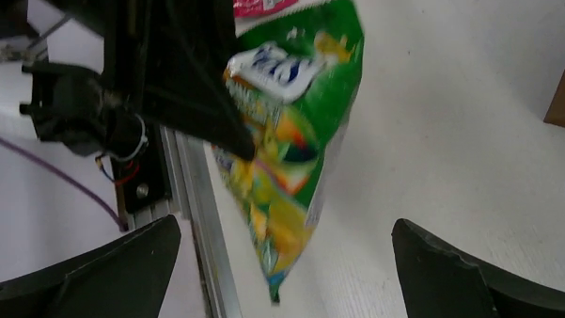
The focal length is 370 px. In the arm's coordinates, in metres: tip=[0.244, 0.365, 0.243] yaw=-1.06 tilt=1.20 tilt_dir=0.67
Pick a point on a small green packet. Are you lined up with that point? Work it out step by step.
Small green packet: pixel (293, 83)
Going straight down, the gripper lands at: (382, 264)
Gap right in the picture ≈ -0.001 m
Gap up in the picture ≈ 0.072 m
Picture right, in the arm's axes = (cos(yaw), sin(yaw)) = (cos(-1.06), sin(-1.06)) = (0.489, -0.872)
Picture up, in the arm's axes = (-sin(yaw), cos(yaw)) = (0.872, 0.489)
Move = gap right * picture right + gap up * picture up = -0.001 * (0.489, -0.872) + 0.072 * (0.872, 0.489) = (0.062, 0.036) m
Goal = tip + move = (0.244, 0.365) + (0.062, 0.036) = (0.306, 0.401) m
Length of the move = sqrt(0.062^2 + 0.036^2) = 0.072 m
Lined up (within 0.02 m)? 0.072 >= 0.02, so no
